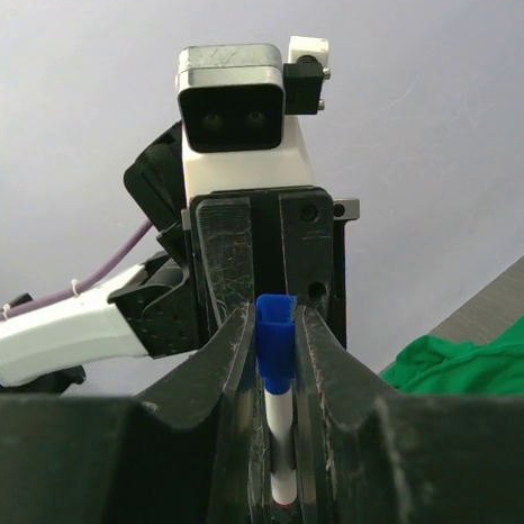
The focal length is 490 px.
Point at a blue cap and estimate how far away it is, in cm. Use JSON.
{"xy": [273, 305], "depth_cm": 14.4}
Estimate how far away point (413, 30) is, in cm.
70.5
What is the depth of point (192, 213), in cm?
20.5
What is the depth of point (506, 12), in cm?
72.2
